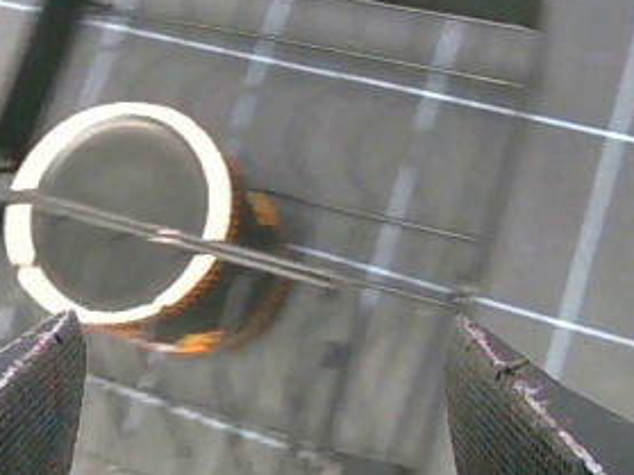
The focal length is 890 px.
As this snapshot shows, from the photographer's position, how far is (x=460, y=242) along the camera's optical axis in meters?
0.496

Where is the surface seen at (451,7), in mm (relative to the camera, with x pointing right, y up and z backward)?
(74, 128, -496)

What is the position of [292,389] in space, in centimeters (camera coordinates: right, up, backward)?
(-1.4, -8.4, -49.6)

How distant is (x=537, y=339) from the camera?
476mm

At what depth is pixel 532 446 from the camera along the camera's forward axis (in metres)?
0.102

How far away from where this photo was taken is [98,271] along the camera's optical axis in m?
0.390

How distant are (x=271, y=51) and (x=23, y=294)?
0.214 m

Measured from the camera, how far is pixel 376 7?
1.762ft

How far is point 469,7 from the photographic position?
1.607 ft

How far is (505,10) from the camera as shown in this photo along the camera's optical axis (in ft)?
1.575

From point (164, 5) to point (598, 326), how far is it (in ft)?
1.078

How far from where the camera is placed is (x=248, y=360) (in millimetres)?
505

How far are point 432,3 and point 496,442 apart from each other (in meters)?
0.415

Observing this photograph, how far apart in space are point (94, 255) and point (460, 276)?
20.4 cm

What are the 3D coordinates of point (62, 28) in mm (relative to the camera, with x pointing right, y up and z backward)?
(-158, 130, -543)

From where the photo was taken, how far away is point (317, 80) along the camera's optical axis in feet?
1.757
